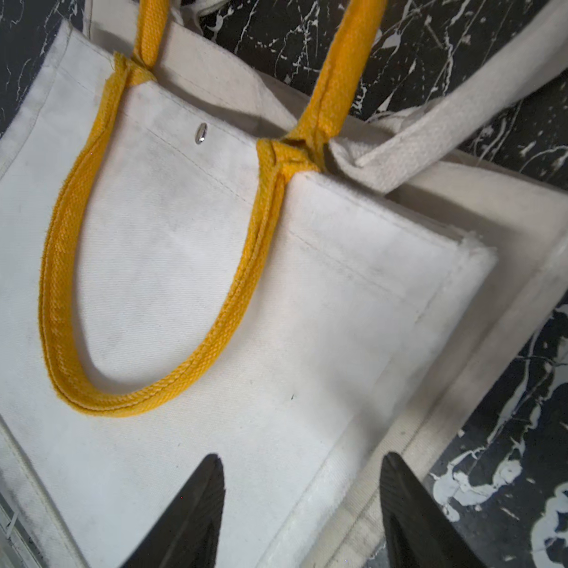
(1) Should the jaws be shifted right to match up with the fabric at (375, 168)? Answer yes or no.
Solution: Yes
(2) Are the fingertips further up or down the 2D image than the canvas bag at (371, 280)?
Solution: In the 2D image, the fingertips appear further down.
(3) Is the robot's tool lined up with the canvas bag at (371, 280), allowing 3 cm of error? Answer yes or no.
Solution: No
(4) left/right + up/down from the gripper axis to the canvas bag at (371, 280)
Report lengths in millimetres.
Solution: To center the canvas bag at (371, 280) on the tool axis, the gripper moves 25 mm right and 35 mm up.
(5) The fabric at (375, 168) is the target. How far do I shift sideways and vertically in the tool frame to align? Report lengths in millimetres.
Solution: The sideways and vertical offset from the gripper's axis to the fabric at (375, 168) is 27 mm right and 71 mm up.
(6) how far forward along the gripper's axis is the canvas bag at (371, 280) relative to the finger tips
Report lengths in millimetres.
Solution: The approach-axis offset between the TCP and the canvas bag at (371, 280) is 48 mm.
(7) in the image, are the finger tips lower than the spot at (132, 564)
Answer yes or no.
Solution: No.
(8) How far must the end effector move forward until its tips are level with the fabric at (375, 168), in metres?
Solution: Along the gripper's pointing direction, the fabric at (375, 168) lies ahead of the fingertips by 0.068 m.
